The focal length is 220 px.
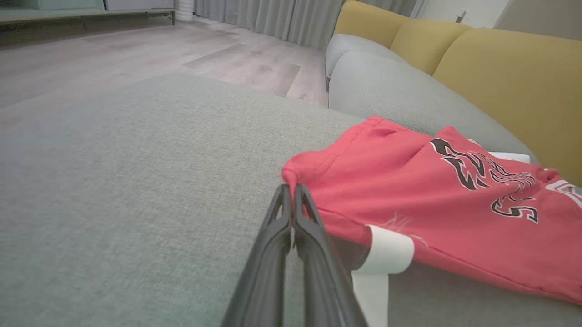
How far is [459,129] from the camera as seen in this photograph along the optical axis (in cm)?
58.1

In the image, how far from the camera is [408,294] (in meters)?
0.145

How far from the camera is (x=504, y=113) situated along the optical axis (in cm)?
82.4

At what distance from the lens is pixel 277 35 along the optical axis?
3.259 meters

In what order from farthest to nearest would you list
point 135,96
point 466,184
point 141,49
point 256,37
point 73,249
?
1. point 256,37
2. point 141,49
3. point 135,96
4. point 466,184
5. point 73,249

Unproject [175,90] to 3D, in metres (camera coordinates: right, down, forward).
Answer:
(-0.164, -0.119, 0.315)

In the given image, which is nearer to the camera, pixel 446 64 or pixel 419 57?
pixel 446 64

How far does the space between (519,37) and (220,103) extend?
1266 millimetres

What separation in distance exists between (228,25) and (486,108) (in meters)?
3.417

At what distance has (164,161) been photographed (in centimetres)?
19.1

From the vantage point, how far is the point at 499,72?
2.928 ft

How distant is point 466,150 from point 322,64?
8.447 feet

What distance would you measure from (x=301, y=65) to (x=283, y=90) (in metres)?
0.869

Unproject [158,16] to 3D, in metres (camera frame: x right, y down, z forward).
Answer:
(-1.518, -1.811, 2.473)

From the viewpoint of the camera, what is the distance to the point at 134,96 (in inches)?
11.10

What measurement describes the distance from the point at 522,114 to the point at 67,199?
116.2cm

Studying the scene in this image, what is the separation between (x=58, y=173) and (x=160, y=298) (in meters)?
0.133

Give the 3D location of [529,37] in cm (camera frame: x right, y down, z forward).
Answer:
(94.7, -54.2, 82.1)

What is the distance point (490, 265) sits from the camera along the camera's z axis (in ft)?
0.513

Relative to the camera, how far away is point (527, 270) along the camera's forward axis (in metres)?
0.162

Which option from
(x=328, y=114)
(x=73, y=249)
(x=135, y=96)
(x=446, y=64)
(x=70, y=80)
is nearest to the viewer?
(x=73, y=249)

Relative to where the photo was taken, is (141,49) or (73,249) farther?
(141,49)
